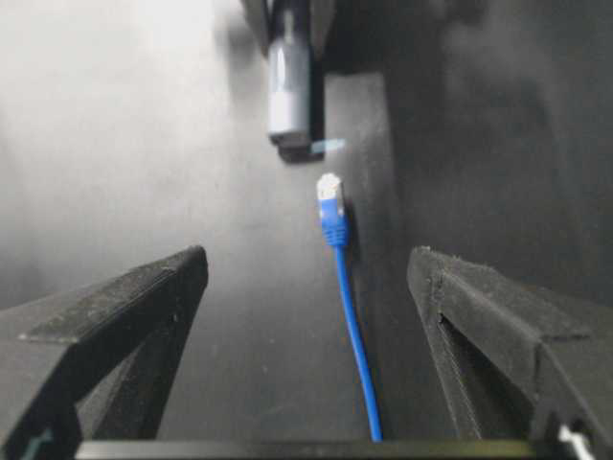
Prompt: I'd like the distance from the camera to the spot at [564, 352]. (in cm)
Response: 8.8 cm

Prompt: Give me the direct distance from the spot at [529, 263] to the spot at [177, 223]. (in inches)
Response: 6.6 in

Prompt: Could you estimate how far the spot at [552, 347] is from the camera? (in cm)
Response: 8.9 cm

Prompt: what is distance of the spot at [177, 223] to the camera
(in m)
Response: 0.309 m

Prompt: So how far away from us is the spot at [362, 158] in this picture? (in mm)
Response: 307 mm

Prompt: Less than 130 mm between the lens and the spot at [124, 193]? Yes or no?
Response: no

